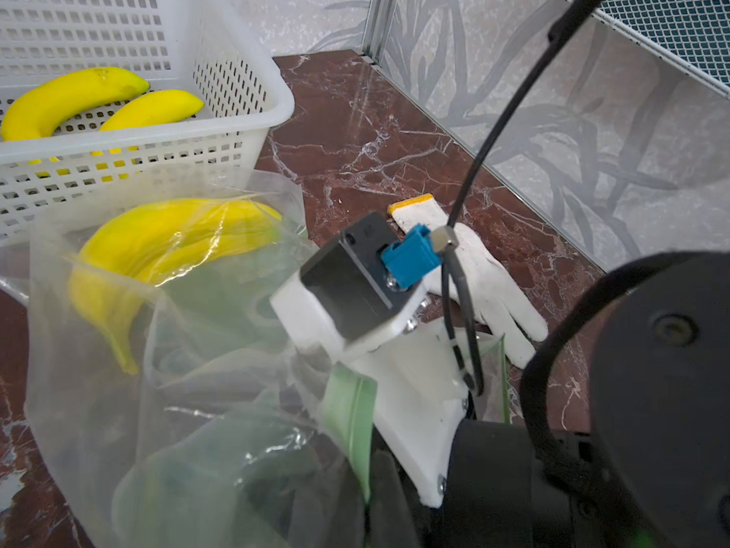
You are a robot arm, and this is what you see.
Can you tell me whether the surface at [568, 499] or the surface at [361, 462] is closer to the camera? The surface at [361, 462] is closest.
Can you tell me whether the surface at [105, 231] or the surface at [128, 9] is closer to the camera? The surface at [105, 231] is closest.
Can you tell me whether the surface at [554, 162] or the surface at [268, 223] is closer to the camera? The surface at [268, 223] is closest.
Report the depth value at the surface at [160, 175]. That's 270 mm.
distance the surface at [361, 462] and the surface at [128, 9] That's roughly 482 mm.
